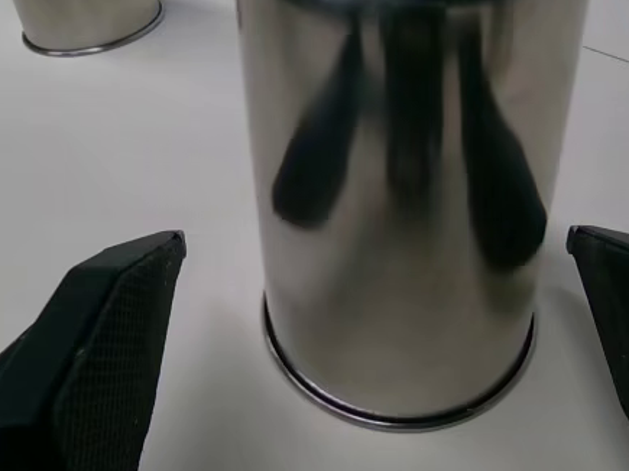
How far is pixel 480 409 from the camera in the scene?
0.107m

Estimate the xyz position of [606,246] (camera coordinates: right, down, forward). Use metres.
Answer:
(0.046, 0.002, 0.089)

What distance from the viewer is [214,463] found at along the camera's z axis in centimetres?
10.2

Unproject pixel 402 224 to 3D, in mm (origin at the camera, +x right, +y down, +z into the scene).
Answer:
(12, -2, 80)

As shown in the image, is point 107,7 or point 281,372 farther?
point 107,7

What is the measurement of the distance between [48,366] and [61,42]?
198 millimetres

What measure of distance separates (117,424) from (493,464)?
0.064 m

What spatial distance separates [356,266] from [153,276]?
0.098 ft

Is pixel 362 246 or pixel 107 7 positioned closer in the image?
pixel 362 246

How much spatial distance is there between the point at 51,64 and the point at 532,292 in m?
0.205

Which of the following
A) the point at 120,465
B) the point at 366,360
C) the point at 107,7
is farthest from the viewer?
the point at 107,7

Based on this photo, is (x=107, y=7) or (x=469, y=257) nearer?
(x=469, y=257)

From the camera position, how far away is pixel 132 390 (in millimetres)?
77

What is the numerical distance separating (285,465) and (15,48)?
21.5 centimetres

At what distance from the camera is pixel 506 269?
3.57 inches

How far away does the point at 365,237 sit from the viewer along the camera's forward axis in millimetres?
82

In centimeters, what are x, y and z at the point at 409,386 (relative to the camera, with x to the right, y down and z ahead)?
(1.7, 2.7, 10.2)

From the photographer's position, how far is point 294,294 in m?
0.100

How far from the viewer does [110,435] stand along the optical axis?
0.228ft

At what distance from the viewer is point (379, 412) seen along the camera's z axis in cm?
10.8

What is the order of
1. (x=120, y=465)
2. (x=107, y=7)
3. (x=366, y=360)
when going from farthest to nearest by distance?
(x=107, y=7)
(x=366, y=360)
(x=120, y=465)

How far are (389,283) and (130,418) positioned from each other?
40 millimetres

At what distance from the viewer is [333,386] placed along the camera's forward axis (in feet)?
0.358
